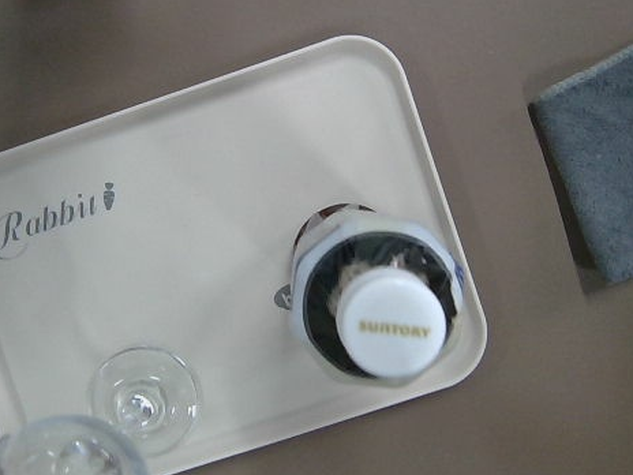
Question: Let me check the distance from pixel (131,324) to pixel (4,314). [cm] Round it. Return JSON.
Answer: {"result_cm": 8}

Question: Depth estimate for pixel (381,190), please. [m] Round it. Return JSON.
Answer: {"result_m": 0.39}

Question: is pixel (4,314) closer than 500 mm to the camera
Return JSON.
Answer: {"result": true}

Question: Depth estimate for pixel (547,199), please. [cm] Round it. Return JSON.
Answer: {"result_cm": 39}

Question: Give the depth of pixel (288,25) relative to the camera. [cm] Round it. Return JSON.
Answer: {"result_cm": 38}

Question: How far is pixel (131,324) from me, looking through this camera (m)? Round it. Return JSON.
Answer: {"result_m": 0.39}

